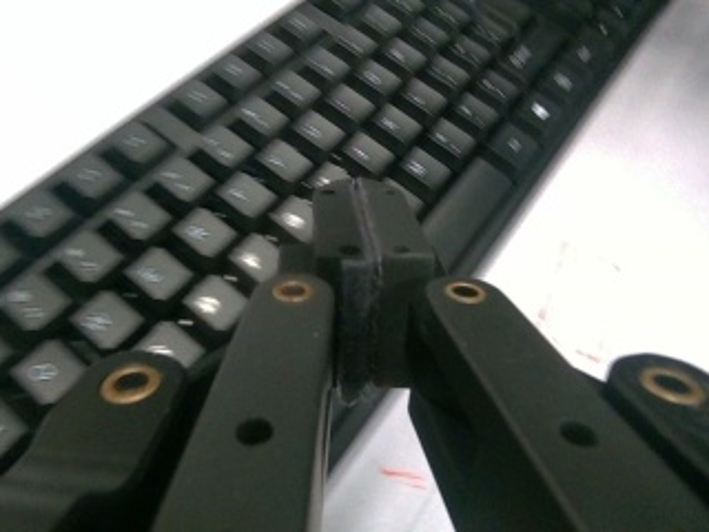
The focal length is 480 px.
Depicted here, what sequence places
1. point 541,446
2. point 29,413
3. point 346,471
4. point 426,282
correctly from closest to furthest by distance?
point 541,446 → point 426,282 → point 29,413 → point 346,471

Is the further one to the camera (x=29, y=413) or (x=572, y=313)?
(x=572, y=313)

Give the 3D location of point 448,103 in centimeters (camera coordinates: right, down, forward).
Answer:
(3.7, -6.4, 19.1)

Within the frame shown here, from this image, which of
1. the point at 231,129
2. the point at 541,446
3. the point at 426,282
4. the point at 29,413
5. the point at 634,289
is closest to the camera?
the point at 541,446

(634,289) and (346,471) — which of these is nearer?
(346,471)

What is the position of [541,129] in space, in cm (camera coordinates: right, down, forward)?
(7.3, -5.4, 19.4)

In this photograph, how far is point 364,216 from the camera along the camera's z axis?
9.7 cm

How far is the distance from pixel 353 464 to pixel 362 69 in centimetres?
14.4

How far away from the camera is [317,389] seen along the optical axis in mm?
60

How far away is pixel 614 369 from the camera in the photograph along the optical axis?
0.223 feet

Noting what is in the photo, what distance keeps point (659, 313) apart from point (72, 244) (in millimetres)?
204

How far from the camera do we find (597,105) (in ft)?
0.776

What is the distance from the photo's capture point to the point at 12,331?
0.124 m

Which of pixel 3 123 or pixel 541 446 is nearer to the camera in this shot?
pixel 541 446

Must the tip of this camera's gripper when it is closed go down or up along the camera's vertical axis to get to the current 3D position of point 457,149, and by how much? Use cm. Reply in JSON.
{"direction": "up", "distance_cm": 3.8}

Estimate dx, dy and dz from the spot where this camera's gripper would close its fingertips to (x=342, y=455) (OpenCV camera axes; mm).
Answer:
(0, 56, 23)

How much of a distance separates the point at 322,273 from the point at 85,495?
0.050 m

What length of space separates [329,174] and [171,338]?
0.245 feet

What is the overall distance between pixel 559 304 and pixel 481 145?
2.60 inches

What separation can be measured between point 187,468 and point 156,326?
0.093 metres

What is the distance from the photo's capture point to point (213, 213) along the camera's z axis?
152mm

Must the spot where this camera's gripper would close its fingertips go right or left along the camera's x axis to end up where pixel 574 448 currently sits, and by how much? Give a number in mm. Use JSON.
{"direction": "right", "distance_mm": 27}

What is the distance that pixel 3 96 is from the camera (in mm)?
180

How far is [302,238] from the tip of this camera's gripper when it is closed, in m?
0.045

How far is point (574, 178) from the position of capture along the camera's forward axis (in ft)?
0.695

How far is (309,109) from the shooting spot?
17.8 centimetres

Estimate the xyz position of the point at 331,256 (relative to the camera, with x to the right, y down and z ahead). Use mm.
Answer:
(-4, -2, 84)
